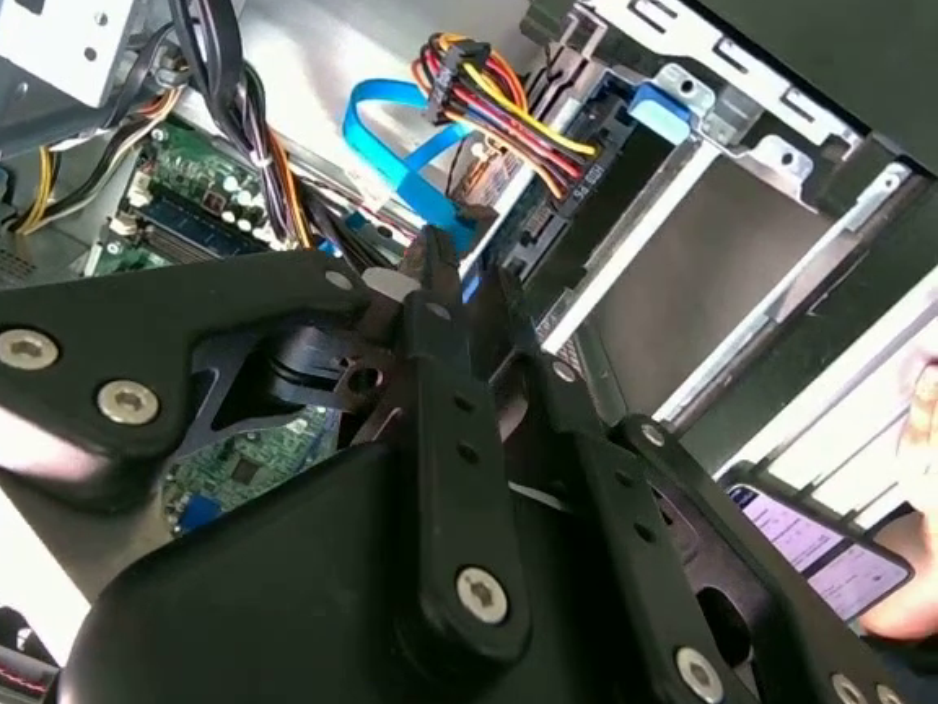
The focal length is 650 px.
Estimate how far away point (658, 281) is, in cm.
30.0
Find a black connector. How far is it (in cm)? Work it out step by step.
Pixel: (469, 51)
Endpoints: (433, 123), (475, 40)
Size in the image = sqrt((475 - 433)^2 + (123 - 40)^2) = 93 px
True size ≈ 2.5 cm
Depth = focal length * true size / size in the image = 650 * 2.5 / 93 = 17.5 cm
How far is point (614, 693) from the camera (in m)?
0.070
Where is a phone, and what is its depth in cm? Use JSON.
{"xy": [852, 572], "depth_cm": 44.1}
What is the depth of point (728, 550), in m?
0.102
